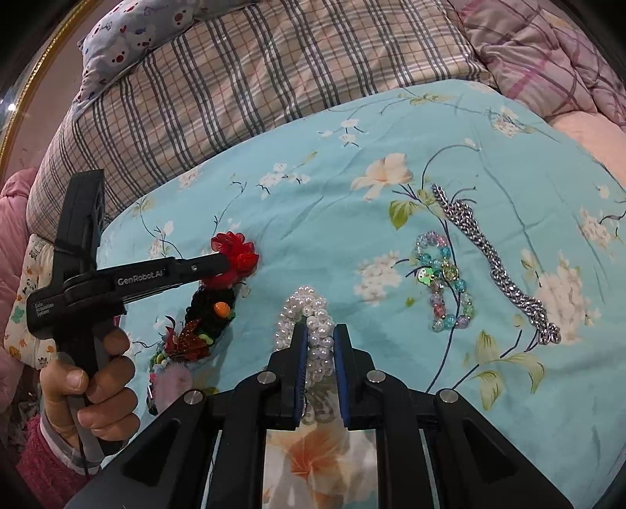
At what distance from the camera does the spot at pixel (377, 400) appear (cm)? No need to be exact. Looks like 7 centimeters.
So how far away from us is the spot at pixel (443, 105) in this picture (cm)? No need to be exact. 25 centimeters.
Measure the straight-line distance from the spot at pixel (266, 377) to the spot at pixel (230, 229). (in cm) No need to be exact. Straight line: 23 centimeters.
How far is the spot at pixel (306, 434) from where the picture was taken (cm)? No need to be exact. Approximately 12 centimeters.
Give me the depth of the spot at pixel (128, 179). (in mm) Roughly 394 millimeters from the viewpoint.
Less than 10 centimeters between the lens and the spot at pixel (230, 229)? no
